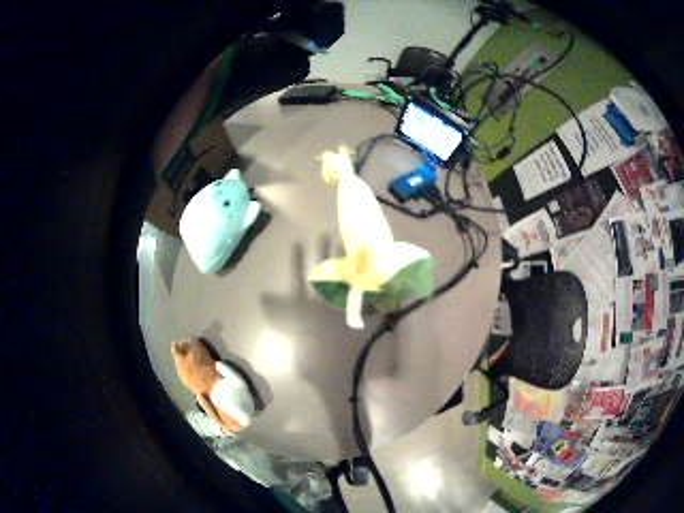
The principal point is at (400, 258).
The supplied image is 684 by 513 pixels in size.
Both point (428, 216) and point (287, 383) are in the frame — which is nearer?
point (287, 383)

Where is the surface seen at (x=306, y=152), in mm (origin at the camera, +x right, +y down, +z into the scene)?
(-181, -203, 265)

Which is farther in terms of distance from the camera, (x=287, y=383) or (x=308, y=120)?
(x=308, y=120)

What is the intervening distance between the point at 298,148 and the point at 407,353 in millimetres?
420

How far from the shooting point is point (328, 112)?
12.02 inches

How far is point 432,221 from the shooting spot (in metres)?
0.30

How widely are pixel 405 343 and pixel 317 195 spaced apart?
0.879ft

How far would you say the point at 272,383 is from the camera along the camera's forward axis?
0.552ft

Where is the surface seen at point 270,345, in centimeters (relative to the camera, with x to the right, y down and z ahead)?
(-18.7, 12.5, 18.5)

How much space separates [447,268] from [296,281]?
0.24m

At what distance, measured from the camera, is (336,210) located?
253mm

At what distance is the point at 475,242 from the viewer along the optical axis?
1.059ft

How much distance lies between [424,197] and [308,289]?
9.39 inches

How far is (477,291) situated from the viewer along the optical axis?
0.30 metres

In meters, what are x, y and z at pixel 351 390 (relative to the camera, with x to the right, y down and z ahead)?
(-0.071, 0.191, 0.201)

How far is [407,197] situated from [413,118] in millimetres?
164

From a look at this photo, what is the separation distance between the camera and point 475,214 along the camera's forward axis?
1.109 feet

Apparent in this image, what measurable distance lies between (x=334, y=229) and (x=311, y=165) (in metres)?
0.14

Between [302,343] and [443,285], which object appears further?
[443,285]

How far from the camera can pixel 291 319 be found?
20.3 centimetres

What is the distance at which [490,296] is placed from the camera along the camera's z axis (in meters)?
0.30
